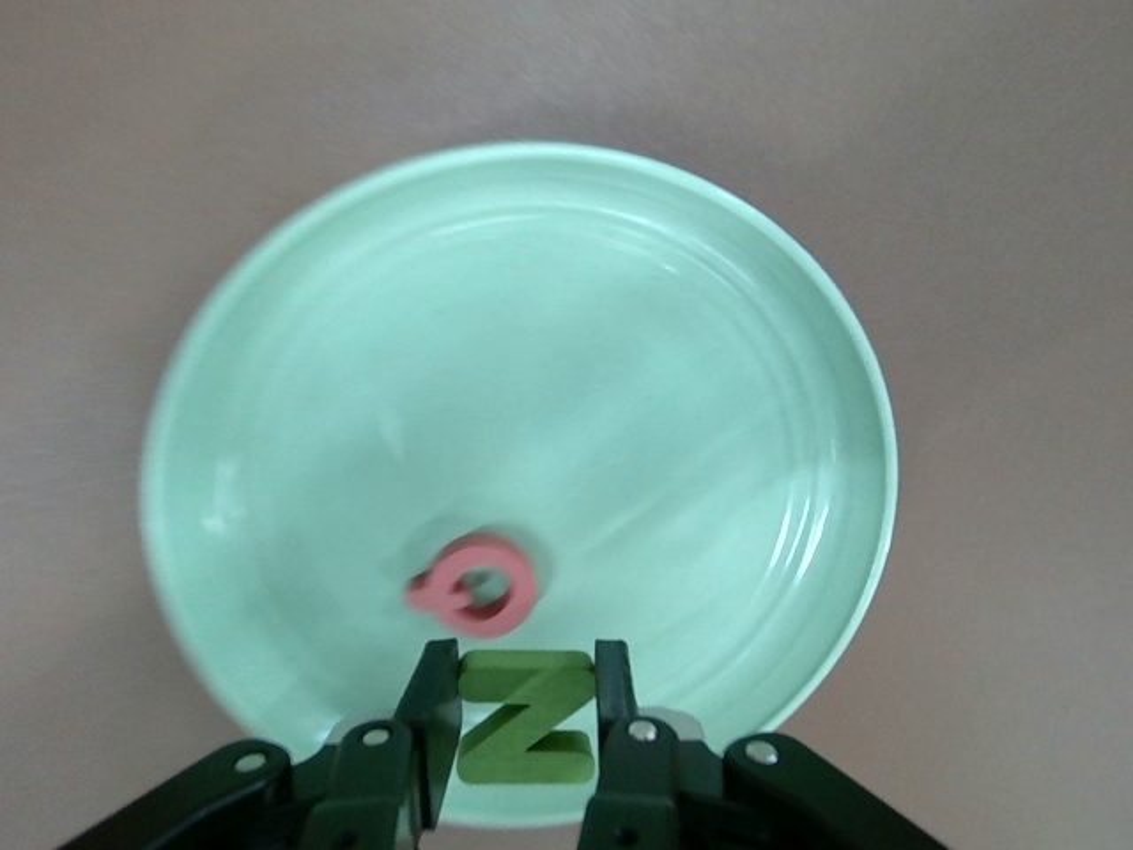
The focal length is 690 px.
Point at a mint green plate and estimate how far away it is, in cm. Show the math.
Pixel: (553, 346)
Edge pixels: (146, 457), (894, 438)
Span in the image = √((894 − 146)² + (457 − 438)²) = 748 px
True span ≈ 19.0 cm
Distance from the camera = focal length × true span / span in the image = 690 × 19.0 / 748 = 17.5 cm
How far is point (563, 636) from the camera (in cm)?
21.9
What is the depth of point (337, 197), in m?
0.149
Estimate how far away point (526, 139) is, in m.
0.175
